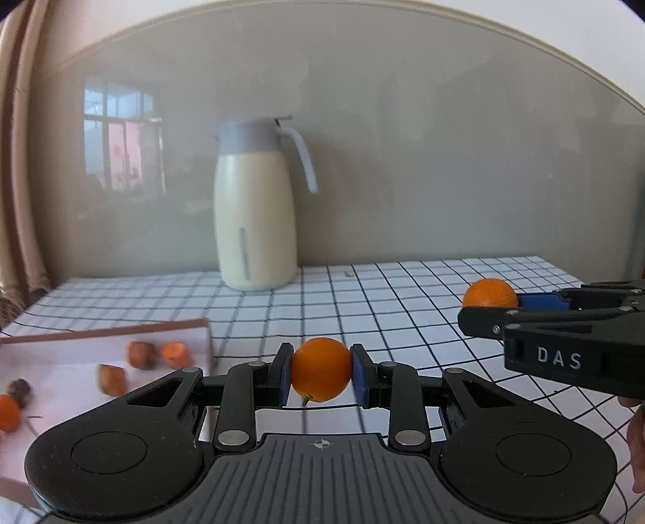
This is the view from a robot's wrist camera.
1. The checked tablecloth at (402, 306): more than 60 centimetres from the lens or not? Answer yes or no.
no
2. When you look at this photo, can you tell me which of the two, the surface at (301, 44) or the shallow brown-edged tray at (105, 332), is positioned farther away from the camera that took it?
the surface at (301, 44)
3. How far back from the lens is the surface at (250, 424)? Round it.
7 centimetres
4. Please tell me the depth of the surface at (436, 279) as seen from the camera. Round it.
51 centimetres
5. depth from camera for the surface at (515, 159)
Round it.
54 centimetres
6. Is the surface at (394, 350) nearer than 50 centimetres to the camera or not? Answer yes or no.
yes
